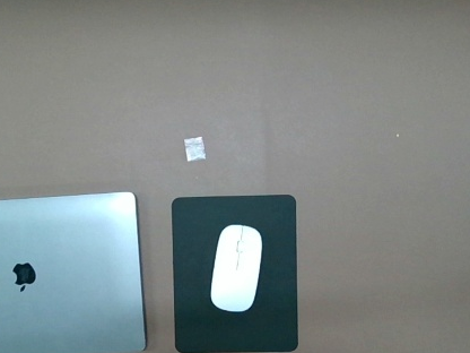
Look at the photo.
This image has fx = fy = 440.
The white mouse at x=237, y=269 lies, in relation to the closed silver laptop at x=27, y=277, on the right side of it in the image.
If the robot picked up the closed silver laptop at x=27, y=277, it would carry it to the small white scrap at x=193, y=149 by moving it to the right in the frame.
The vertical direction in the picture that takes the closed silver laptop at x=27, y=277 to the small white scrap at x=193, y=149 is up.
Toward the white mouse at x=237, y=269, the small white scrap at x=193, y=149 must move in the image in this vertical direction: down.
